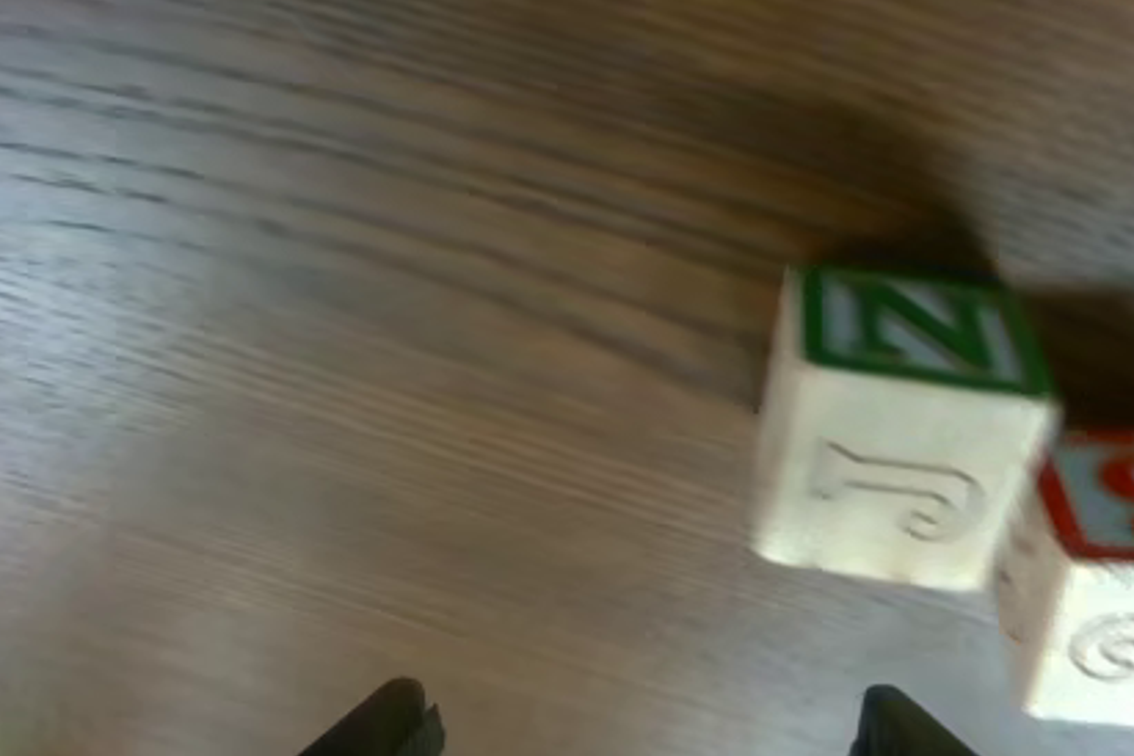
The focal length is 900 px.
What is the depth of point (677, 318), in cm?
13.3
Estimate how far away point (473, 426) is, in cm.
15.0
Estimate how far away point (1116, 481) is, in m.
0.12
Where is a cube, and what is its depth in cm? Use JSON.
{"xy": [906, 401], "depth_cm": 10.2}
